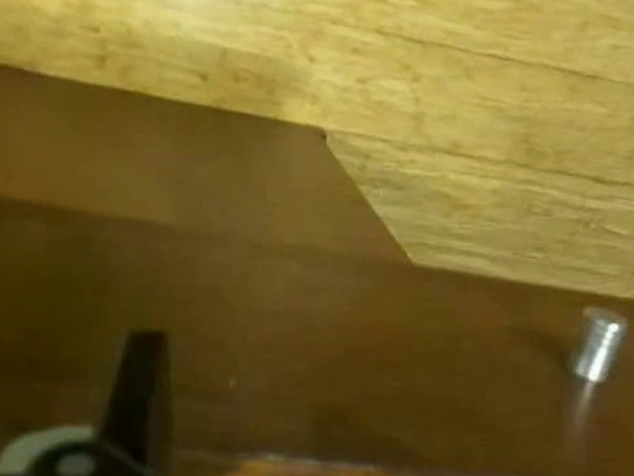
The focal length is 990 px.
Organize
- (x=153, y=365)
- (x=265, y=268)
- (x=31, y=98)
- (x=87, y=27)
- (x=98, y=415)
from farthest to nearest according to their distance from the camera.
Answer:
(x=87, y=27) > (x=31, y=98) > (x=265, y=268) > (x=98, y=415) > (x=153, y=365)

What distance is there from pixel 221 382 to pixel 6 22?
3.540 feet

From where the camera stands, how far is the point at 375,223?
38.52 inches

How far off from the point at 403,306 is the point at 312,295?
27mm

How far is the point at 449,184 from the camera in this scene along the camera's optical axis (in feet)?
4.600

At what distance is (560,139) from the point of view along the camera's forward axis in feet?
4.616

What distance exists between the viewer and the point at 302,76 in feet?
4.251

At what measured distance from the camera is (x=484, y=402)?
9.39 inches

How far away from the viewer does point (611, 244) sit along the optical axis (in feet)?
4.895

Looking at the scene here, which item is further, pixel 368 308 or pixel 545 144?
pixel 545 144

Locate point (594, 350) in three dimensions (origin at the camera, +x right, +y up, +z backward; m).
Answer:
(0.074, -0.030, -0.270)

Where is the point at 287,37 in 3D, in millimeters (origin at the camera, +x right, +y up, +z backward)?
(-39, 256, -1270)

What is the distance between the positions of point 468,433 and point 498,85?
117.9 centimetres

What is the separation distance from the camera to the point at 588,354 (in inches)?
10.64

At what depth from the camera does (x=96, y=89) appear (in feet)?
3.959

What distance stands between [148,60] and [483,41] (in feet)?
1.442

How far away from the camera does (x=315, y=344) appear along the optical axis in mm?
244

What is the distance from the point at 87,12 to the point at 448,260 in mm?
613

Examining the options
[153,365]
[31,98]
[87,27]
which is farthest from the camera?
[87,27]

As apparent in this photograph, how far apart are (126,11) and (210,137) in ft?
0.700

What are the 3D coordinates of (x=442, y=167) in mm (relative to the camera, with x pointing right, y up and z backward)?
(172, 98, -1388)

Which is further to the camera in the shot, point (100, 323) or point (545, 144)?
point (545, 144)

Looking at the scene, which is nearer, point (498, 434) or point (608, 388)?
point (498, 434)
